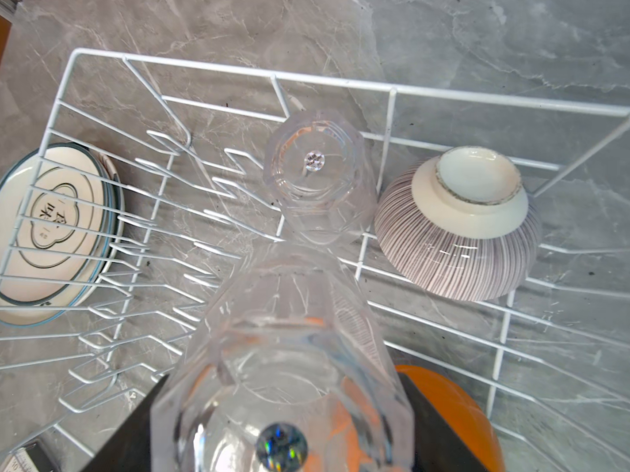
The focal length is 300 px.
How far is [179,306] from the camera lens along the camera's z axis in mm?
314

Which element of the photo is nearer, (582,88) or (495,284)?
(495,284)

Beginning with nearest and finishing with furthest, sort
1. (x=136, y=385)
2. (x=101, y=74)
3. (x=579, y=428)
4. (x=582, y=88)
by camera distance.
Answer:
(x=579, y=428), (x=582, y=88), (x=136, y=385), (x=101, y=74)

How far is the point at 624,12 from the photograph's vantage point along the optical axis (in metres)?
0.271

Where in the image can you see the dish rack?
[473, 99]

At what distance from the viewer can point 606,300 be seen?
25.1 cm

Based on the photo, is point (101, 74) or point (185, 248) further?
point (101, 74)

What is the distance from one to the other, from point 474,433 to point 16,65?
29.00 inches

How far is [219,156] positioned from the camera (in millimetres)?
331

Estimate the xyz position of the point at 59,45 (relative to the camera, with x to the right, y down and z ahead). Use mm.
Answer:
(-400, -280, 412)

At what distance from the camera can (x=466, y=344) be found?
264 mm

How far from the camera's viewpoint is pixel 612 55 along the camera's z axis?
0.269 meters

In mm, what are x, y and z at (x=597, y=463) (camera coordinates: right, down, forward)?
(196, 149, 240)

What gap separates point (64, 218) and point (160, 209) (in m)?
0.114

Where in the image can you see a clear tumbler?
[284, 330]

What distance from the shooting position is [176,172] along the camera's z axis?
0.340 meters

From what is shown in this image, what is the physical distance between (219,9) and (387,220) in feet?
1.117

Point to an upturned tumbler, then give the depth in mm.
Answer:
(318,178), 188 mm

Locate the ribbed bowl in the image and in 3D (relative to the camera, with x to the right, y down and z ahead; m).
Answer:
[463,229], at (0.091, -0.005, 0.196)

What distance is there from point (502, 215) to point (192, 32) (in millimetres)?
399

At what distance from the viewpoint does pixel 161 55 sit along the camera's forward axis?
367mm
